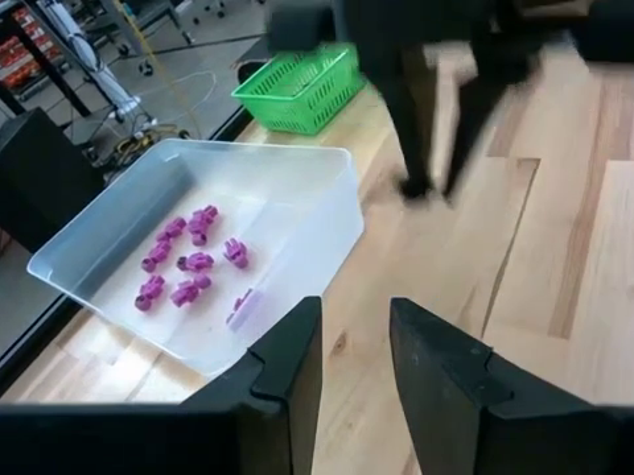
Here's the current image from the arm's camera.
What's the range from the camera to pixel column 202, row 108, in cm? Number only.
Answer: 298.2
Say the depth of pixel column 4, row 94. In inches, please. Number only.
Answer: 111.0
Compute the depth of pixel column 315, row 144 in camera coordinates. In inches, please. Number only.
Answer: 18.6
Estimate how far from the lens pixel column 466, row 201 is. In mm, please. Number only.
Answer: 331
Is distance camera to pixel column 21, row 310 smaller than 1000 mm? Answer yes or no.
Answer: No.
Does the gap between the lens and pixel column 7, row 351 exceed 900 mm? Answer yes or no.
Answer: No.
